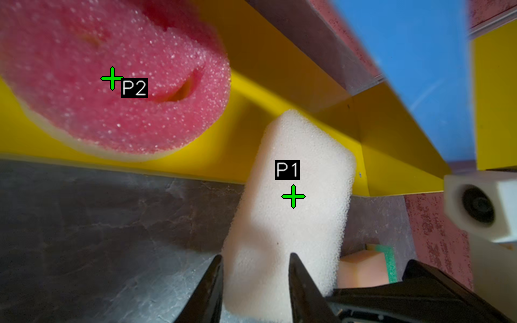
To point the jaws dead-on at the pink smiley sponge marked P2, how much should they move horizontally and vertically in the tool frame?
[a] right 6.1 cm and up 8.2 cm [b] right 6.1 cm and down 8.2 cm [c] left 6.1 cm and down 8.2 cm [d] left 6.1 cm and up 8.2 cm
d
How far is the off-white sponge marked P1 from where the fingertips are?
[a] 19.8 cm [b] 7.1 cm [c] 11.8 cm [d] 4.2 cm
d
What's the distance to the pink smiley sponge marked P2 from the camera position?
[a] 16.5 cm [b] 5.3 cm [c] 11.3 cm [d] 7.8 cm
d
